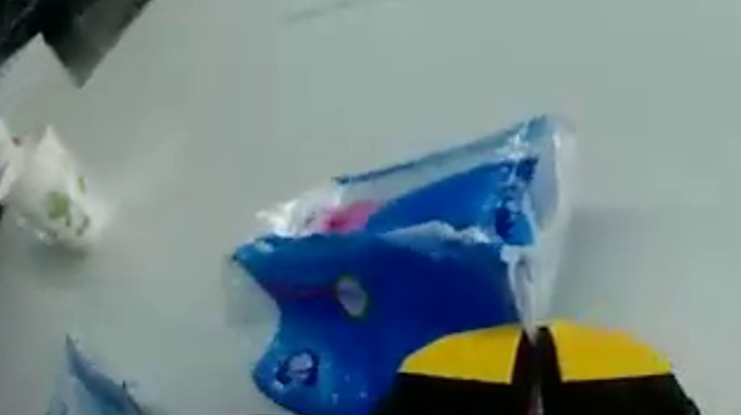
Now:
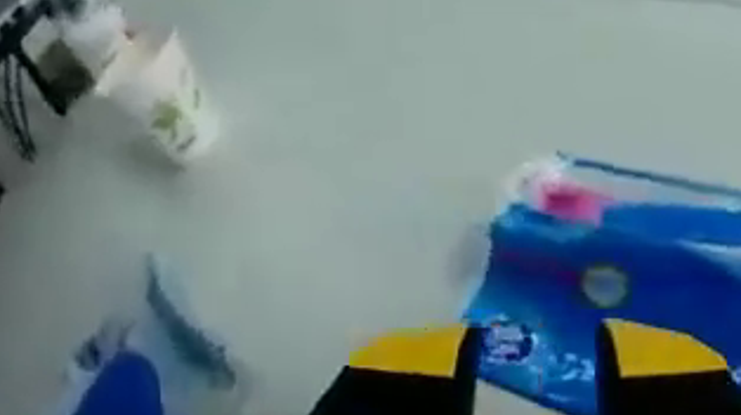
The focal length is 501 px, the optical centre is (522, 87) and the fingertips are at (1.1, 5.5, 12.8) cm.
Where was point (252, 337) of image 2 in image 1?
[157, 374]
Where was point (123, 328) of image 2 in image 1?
[63, 407]
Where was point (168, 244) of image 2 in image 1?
[83, 323]
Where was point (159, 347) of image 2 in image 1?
[89, 411]
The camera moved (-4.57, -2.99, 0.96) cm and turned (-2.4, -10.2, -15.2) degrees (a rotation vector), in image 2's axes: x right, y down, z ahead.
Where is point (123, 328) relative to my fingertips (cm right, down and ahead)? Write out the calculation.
In image 1: (63, 407)
Lens distortion: significant, but it mostly cancels in the depth
With the camera's turn undone = (63, 407) rotated by (2.4, 10.2, 15.2) degrees = (160, 238)
Disparity in y = 238 - 328 = -90 px
Pixels from centre = 238 - 87 = 151 px
Depth = (focal length * move down - pixels from centre * move ahead) / disparity = (501 * (-2.99) - 151 * 0.96) / (-90) = (-1497.99 - 144.96) / (-90) = -1642.95 / (-90) = 18.3 cm
Right of the camera: about -21.7 cm
Down from the camera: about 13.2 cm
Offset = (right, down, depth) - fingertips = (-21.7, 13.2, 18.3) - (1.1, 5.5, 12.8) = (-22.8, 7.7, 5.5) cm
Would closing now pinch that exact spot? no
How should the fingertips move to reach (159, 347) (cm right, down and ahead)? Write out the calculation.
In image 1: (89, 411)
Lens distortion: significant, but it mostly cancels in the depth
With the camera's turn undone = (89, 411) rotated by (2.4, 10.2, 15.2) degrees = (177, 248)
Disparity in y = 248 - 347 = -99 px
Pixels from centre = 248 - 87 = 161 px
Depth = (focal length * move down - pixels from centre * move ahead) / disparity = (501 * (-2.99) - 161 * 0.96) / (-99) = (-1497.99 - 154.56) / (-99) = -1652.55 / (-99) = 16.7 cm
Right of the camera: about -17.3 cm
Down from the camera: about 12.4 cm
Offset = (right, down, depth) - fingertips = (-17.3, 12.4, 16.7) - (1.1, 5.5, 12.8) = (-18.4, 6.9, 3.9) cm
Would closing now pinch that exact spot? no
